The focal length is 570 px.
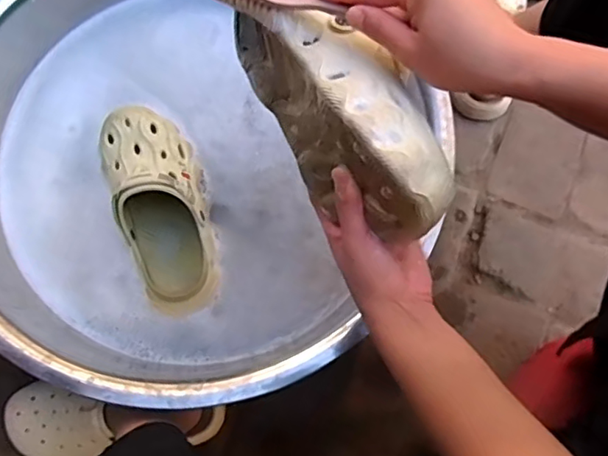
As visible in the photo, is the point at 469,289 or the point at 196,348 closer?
the point at 196,348

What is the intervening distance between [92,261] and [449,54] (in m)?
0.512

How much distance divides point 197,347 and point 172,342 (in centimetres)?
3.1

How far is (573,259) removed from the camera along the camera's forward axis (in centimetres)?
81.7

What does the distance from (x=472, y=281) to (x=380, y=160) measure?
462mm

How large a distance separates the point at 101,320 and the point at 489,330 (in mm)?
507

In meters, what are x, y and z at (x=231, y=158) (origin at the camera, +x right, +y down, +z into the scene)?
(-0.097, -0.094, 0.769)

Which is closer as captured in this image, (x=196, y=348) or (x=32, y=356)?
(x=32, y=356)

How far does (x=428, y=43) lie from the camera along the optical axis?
0.385 meters

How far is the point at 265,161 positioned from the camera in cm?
76.8

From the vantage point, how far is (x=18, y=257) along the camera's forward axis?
0.692 m

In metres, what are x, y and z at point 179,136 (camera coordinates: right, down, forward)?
(-0.162, -0.118, 0.746)

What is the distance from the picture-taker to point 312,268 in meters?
0.737

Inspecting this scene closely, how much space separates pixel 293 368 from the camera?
1.948ft

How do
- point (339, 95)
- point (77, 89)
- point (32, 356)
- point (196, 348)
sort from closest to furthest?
1. point (339, 95)
2. point (32, 356)
3. point (196, 348)
4. point (77, 89)

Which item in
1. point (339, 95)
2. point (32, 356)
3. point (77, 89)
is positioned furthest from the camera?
point (77, 89)

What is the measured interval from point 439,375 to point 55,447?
19.47 inches

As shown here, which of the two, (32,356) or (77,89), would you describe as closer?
(32,356)

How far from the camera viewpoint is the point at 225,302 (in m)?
0.708

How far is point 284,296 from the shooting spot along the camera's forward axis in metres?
0.722

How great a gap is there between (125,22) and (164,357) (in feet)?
1.518

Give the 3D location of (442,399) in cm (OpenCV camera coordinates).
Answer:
(9.7, 12.0, 40.0)

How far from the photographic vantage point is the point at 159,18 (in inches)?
31.65
